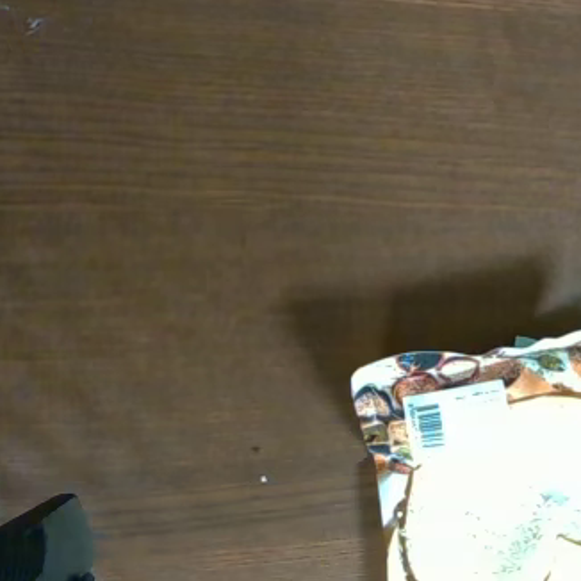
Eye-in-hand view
In this image, is the small barcode at column 432, row 430 less than 45 cm from the tips of the fingers?
(A) Yes (B) No
-> (A)
